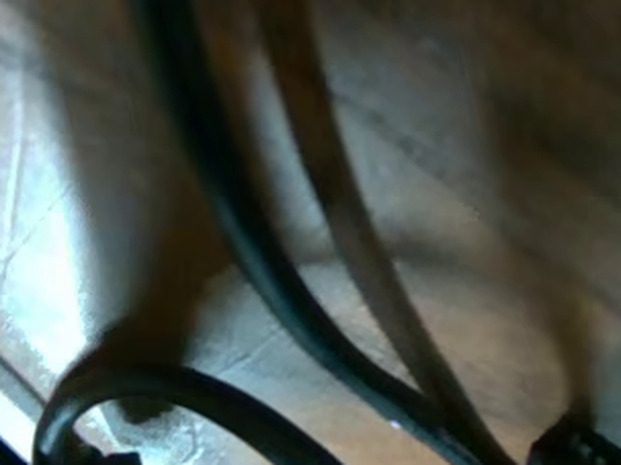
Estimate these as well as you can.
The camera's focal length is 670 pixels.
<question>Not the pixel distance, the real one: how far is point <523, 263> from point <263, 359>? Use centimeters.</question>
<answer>They're about 3.5cm apart.</answer>
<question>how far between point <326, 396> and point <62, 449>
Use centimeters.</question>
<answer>4.0cm</answer>
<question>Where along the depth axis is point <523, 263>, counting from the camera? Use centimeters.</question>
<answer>About 7.3cm.</answer>
